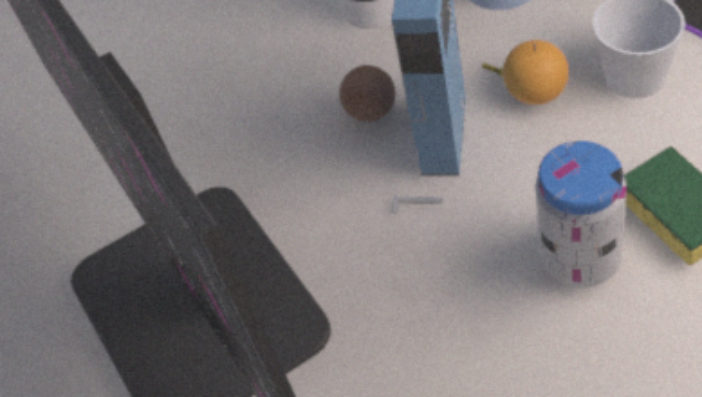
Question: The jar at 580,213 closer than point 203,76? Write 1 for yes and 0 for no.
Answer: 1

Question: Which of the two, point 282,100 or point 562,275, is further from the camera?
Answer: point 282,100

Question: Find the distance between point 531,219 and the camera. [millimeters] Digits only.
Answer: 949

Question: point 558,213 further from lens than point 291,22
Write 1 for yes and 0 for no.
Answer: 0

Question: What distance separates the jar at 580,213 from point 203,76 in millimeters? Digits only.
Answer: 492

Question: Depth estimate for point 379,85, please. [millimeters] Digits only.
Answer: 1015

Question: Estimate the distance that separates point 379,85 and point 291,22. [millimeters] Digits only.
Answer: 198

